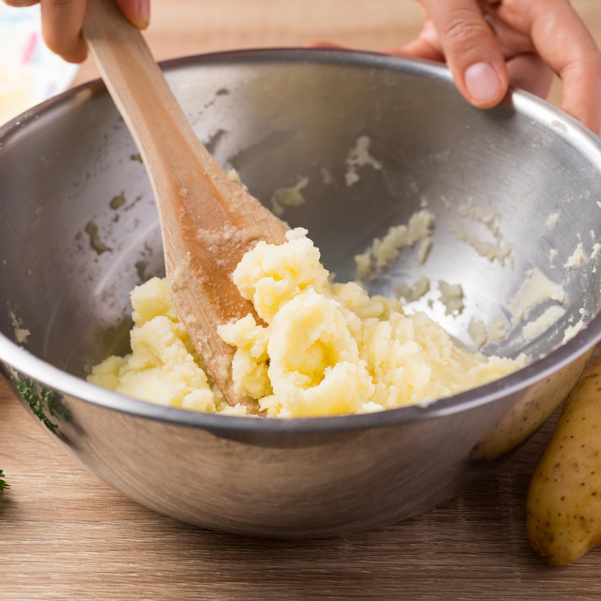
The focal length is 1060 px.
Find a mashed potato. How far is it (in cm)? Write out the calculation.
Location: (298, 345)
Opposite edges: (96, 366), (523, 358)
Apparent span = √((523 - 96)² + (366 - 358)²) = 427 px
Real span ≈ 16.0 cm
Distance = focal length · real span / apparent span = 1060 · 16.0 / 427 = 39.7 cm
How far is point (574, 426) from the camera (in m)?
0.372
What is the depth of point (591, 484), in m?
0.353
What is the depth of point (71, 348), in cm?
43.4
